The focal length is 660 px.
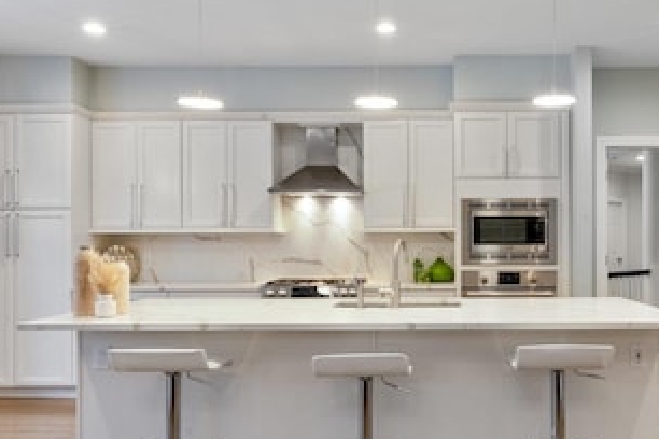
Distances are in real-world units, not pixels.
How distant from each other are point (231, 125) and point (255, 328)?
307cm

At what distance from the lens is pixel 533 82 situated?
4952mm

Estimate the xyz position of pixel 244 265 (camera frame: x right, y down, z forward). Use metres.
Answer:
(-0.68, 0.40, 5.74)

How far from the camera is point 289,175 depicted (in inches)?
222

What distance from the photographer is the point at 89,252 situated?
10.0ft

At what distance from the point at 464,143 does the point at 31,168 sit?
3318 millimetres

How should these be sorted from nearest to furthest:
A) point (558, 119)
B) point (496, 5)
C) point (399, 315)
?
point (399, 315) < point (496, 5) < point (558, 119)

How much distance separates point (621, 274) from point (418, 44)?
5112 mm

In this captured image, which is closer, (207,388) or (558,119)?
(207,388)

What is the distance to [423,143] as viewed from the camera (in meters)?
5.20

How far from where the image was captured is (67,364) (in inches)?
212

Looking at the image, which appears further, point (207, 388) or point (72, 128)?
point (72, 128)

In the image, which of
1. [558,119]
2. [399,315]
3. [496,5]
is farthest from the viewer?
[558,119]

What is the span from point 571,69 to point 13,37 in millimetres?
4042

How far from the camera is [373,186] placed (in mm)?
5265

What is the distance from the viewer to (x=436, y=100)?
5331mm

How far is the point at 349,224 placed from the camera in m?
5.62

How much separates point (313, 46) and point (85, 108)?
1.96 meters

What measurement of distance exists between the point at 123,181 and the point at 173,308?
2.58m

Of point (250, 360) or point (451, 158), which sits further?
point (451, 158)

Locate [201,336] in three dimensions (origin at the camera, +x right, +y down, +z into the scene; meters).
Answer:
(-0.56, 0.53, 3.09)

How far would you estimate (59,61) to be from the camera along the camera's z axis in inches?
218

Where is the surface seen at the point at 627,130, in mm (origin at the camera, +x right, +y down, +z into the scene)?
(2422, -727, 5067)
